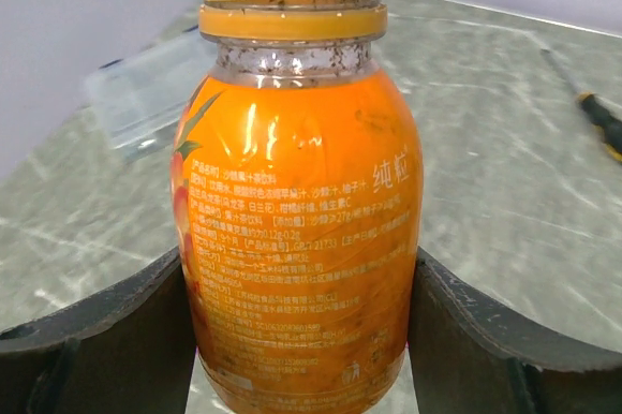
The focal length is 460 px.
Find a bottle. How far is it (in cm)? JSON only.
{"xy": [298, 206], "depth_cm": 9.1}
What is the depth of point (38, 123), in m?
0.58
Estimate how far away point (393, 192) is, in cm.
9.9
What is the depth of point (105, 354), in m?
0.08
